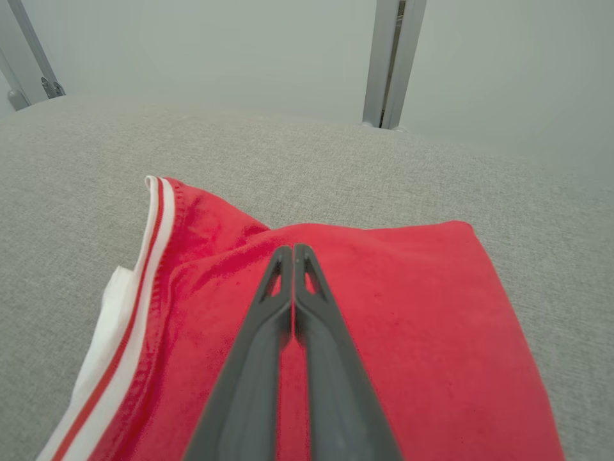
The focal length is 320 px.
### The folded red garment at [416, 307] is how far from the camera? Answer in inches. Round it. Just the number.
6

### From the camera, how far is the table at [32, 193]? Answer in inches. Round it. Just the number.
11

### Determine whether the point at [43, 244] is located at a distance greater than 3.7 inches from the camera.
Yes.

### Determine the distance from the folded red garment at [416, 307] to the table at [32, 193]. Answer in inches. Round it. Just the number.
13

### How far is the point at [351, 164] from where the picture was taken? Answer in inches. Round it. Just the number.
12

